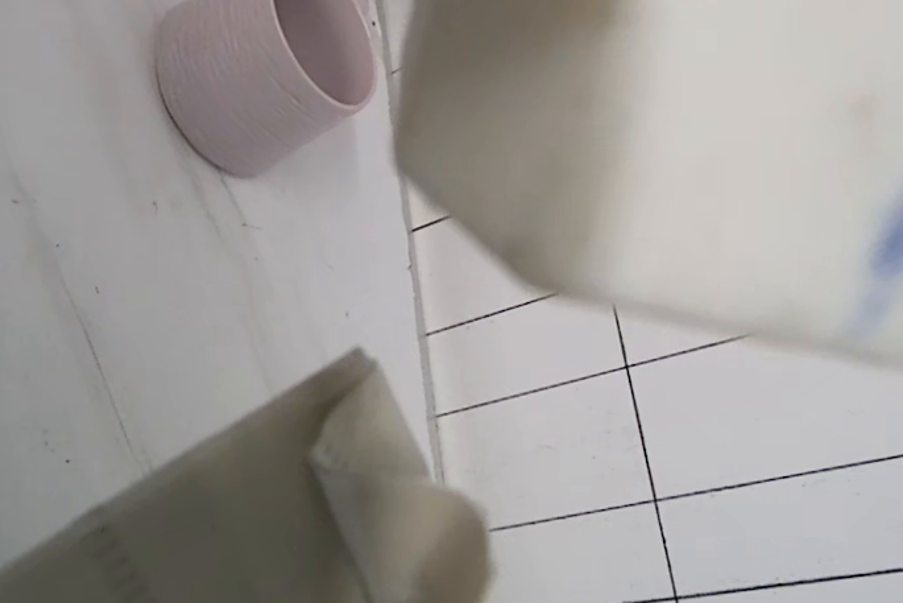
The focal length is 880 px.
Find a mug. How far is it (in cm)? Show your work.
Location: (266, 60)
Opposite edges: (172, 117), (356, 7)
Span in pixels = sqrt((356 - 172)**2 + (117 - 7)**2) = 214 px
Actual span ~ 12.1 cm
Depth = focal length * actual span / span in pixels = 880 * 12.1 / 214 = 49.8 cm
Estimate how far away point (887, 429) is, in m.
0.49
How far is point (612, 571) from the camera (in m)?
0.56
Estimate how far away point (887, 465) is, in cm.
48.9
